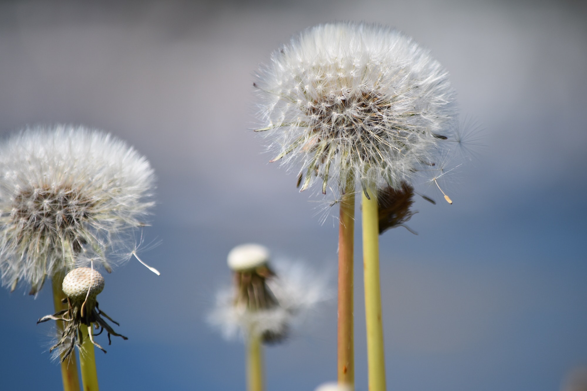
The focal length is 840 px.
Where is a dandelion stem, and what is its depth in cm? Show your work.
Position in the image: (345, 289)
Edges: (345, 384), (351, 178)
Size in pixels = √((351 − 345)² + (384 − 178)²) = 206 px
True size ≈ 4.6 cm
Depth = focal length × true size / size in pixels = 840 × 4.6 / 206 = 18.8 cm
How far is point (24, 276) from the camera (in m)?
0.195
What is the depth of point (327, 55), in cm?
19.4
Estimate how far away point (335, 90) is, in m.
0.194
